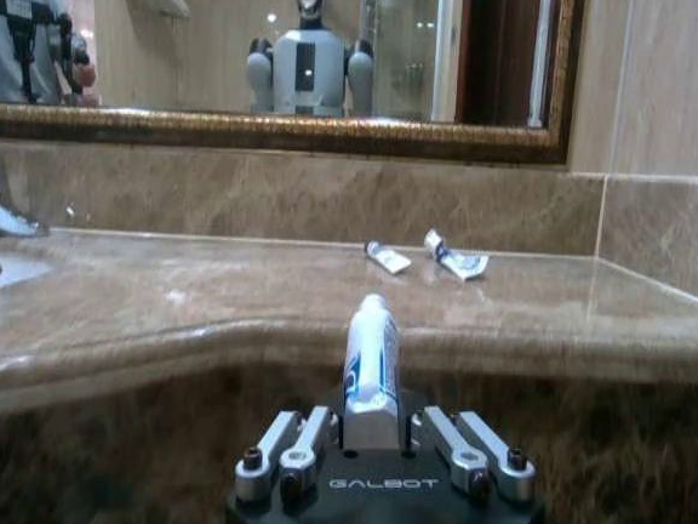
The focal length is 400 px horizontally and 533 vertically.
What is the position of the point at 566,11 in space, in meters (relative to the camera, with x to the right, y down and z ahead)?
(0.389, -0.336, 0.711)

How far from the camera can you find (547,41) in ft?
2.325

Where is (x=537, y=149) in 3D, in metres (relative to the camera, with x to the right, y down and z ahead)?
(0.350, -0.156, 0.737)

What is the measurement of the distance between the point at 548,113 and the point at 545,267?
0.230m

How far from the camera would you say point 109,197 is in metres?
0.770

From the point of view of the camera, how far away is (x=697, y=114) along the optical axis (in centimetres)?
57.0

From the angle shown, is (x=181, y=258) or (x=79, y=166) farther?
(x=79, y=166)

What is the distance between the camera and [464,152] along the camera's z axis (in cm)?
74.5

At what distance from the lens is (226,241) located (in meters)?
0.751

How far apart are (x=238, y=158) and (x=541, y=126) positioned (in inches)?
22.45

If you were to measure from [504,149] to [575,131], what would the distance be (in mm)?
139

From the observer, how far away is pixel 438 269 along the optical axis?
0.598 metres

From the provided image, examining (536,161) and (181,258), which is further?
(536,161)

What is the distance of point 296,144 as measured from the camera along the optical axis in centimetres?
75.0

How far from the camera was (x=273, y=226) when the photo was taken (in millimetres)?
770

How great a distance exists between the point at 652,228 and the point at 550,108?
228mm
